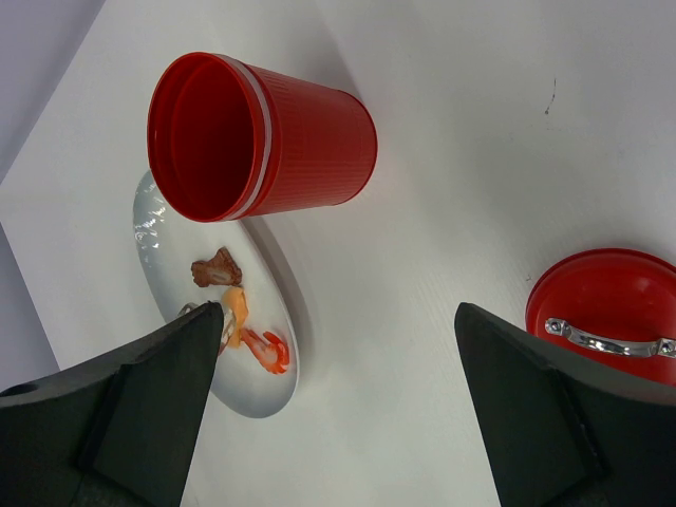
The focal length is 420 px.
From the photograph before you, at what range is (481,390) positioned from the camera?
0.408ft

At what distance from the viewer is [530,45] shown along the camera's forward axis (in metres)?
0.285

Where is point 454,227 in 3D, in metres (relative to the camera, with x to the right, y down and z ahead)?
(0.092, -0.025, 0.337)

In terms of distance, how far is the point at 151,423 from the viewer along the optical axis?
0.095m

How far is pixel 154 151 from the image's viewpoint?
0.292 meters

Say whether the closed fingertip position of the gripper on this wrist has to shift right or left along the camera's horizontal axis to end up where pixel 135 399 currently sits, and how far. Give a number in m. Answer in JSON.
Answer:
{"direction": "left", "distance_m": 0.043}

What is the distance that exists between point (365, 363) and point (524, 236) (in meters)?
0.192

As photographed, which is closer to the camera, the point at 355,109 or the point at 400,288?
the point at 355,109

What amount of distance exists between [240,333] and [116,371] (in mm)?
407

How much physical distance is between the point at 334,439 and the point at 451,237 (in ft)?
0.853

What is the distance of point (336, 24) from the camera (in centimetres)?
35.9

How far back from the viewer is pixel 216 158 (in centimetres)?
33.1

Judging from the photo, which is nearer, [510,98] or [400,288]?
[510,98]

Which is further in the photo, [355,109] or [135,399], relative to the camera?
[355,109]

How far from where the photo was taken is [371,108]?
1.168 feet

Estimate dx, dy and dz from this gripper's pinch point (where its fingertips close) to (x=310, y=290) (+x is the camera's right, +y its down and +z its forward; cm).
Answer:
(-3.2, 1.5, 28.0)

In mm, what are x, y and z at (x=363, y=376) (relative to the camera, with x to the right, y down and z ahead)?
(22, 118, 412)

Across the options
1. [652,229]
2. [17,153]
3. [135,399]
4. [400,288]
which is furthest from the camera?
[17,153]

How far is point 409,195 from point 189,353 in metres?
0.267

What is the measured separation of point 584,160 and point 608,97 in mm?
41

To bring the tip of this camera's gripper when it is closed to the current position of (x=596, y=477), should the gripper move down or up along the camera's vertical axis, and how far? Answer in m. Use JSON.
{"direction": "down", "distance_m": 0.018}

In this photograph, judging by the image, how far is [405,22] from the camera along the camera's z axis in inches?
12.89

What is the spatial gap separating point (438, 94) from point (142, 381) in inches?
12.03

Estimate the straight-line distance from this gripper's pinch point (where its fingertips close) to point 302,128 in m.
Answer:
0.157

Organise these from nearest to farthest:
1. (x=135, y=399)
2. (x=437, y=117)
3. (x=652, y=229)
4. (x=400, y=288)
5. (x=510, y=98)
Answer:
(x=135, y=399), (x=652, y=229), (x=510, y=98), (x=437, y=117), (x=400, y=288)

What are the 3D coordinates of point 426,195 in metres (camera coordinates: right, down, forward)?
(0.070, -0.052, 0.345)

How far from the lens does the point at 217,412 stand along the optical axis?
548mm
